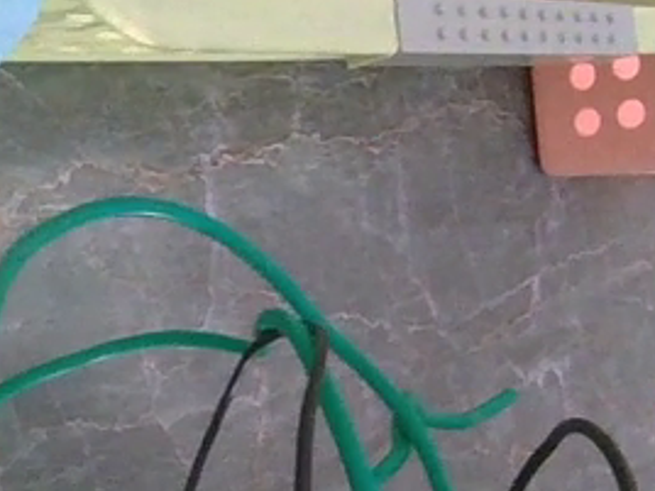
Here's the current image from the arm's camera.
Depth check: which is nearer the camera, the surface at (362, 116) or the surface at (84, 37)? Reply in plain English.
Pretty sure it's the surface at (84, 37).
The surface at (521, 277) — depth? In mm, please. No need to be exact. Reply in plain English.
Roughly 325 mm from the viewpoint.
What distance separates the surface at (340, 147) from the camera? In mm, please. No need to be exact. Reply in plain English.
Approximately 271 mm.
Looking at this photo, is the surface at (441, 357) farther from the camera than the surface at (169, 20)?
Yes
Please tell me the depth of the surface at (218, 10) as seen from the camera. In mm, please. No need to be exact. Reply in plain English.
Estimated at 140 mm.
